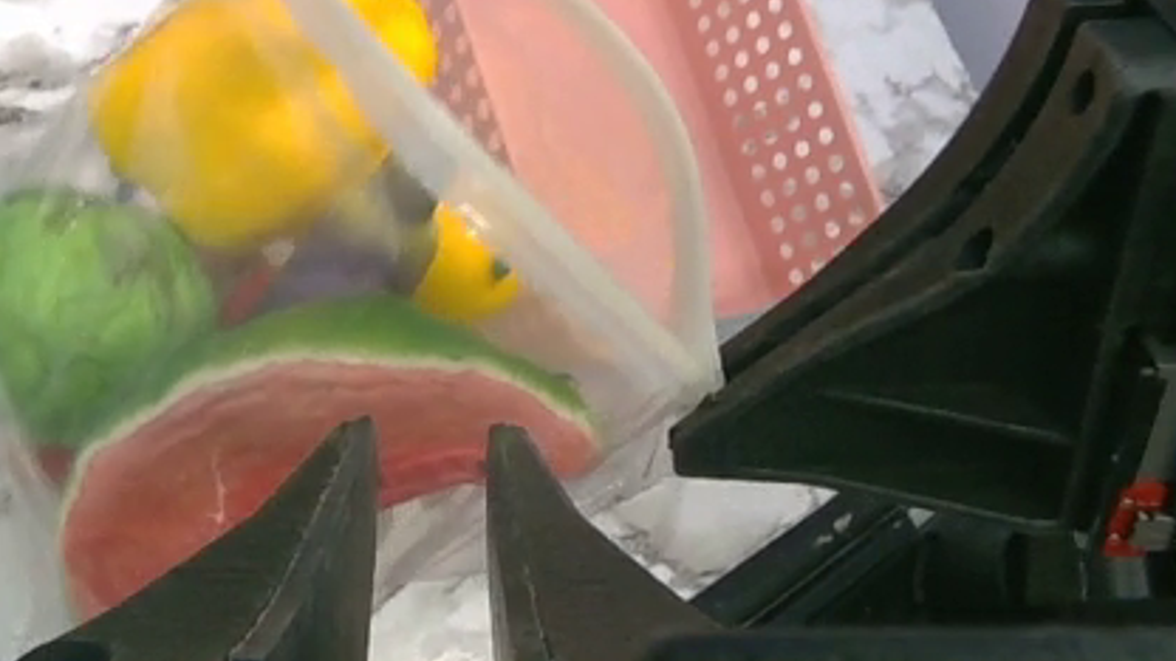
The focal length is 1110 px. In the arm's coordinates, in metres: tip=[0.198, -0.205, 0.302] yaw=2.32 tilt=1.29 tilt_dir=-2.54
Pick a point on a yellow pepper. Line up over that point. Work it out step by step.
Yellow pepper: pixel (224, 114)
Going straight down, the gripper lands at: (65, 630)
Error right in the picture ≈ -0.007 m (measured in the arm's xy plane; from this camera angle, the point appears right of the landing spot)
Error up in the picture ≈ 0.107 m
Picture right, in the arm's axes = (cos(yaw), sin(yaw)) = (cos(2.32), sin(2.32)) = (-0.681, 0.732)
Picture up, in the arm's axes = (-sin(yaw), cos(yaw)) = (-0.732, -0.681)
Move = error right × picture right + error up × picture up = -0.007 × (-0.681, 0.732) + 0.107 × (-0.732, -0.681) = (-0.074, -0.078) m
Goal = tip + move = (0.198, -0.205) + (-0.074, -0.078) = (0.124, -0.283) m
Length of the move = √((-0.074)² + (-0.078)²) = 0.108 m
Lined up before moving (within 0.02 m)? 0.108 ≥ 0.02, so no
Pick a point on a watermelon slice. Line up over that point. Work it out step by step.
Watermelon slice: pixel (255, 396)
Going straight down, the gripper lands at: (65, 630)
Error right in the picture ≈ 0.004 m
Error up in the picture ≈ 0.033 m
Picture right, in the arm's axes = (cos(yaw), sin(yaw)) = (cos(2.32), sin(2.32)) = (-0.681, 0.732)
Picture up, in the arm's axes = (-sin(yaw), cos(yaw)) = (-0.732, -0.681)
Move = error right × picture right + error up × picture up = 0.004 × (-0.681, 0.732) + 0.033 × (-0.732, -0.681) = (-0.027, -0.020) m
Goal = tip + move = (0.198, -0.205) + (-0.027, -0.020) = (0.171, -0.225) m
Length of the move = √((-0.027)² + (-0.020)²) = 0.034 m
Lined up before moving (within 0.02 m)? 0.034 ≥ 0.02, so no
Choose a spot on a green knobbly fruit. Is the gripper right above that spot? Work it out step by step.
Green knobbly fruit: pixel (72, 289)
Going straight down, the gripper lands at: (65, 630)
Error right in the picture ≈ -0.032 m
Error up in the picture ≈ 0.068 m
Picture right, in the arm's axes = (cos(yaw), sin(yaw)) = (cos(2.32), sin(2.32)) = (-0.681, 0.732)
Picture up, in the arm's axes = (-sin(yaw), cos(yaw)) = (-0.732, -0.681)
Move = error right × picture right + error up × picture up = -0.032 × (-0.681, 0.732) + 0.068 × (-0.732, -0.681) = (-0.028, -0.070) m
Goal = tip + move = (0.198, -0.205) + (-0.028, -0.070) = (0.170, -0.275) m
Length of the move = √((-0.028)² + (-0.070)²) = 0.075 m
Lined up (within 0.02 m)? 0.075 ≥ 0.02, so no
